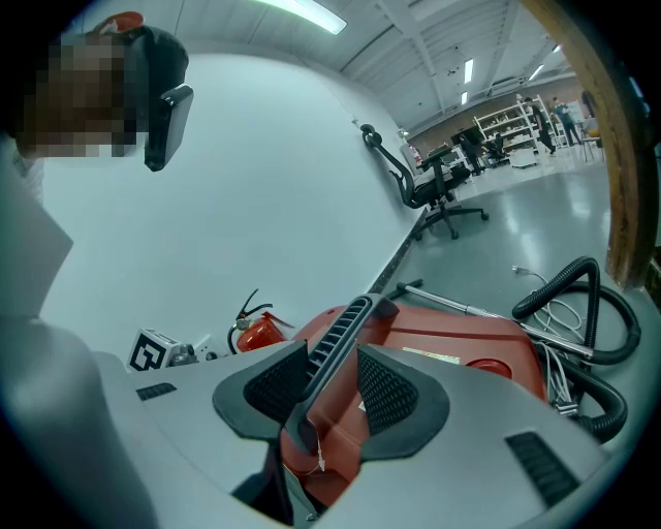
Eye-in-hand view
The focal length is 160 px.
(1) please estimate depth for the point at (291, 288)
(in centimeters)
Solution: The camera is 60.6 cm from the point at (291, 288).
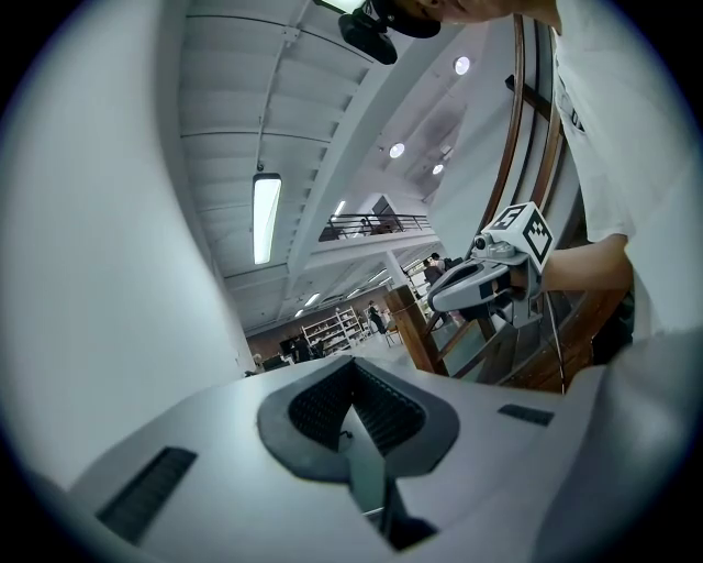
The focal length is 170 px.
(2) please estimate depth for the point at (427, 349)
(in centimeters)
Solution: The camera is 106.2 cm from the point at (427, 349).
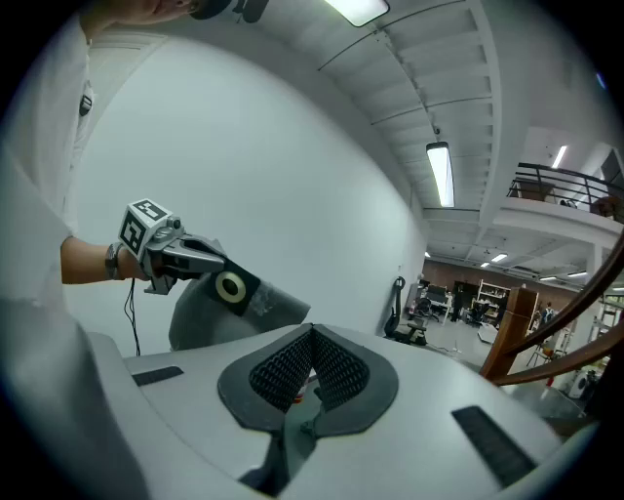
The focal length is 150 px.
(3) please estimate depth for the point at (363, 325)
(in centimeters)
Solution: The camera is 153.5 cm from the point at (363, 325).
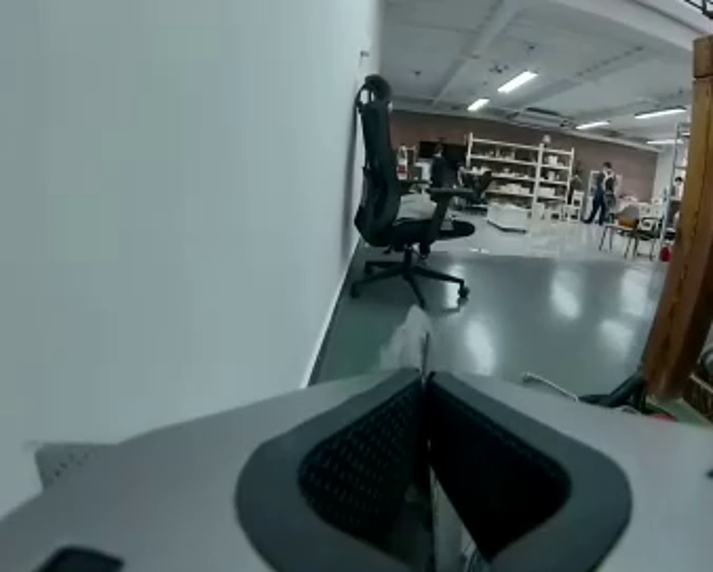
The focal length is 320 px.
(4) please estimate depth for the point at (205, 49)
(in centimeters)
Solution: The camera is 26.3 cm from the point at (205, 49).
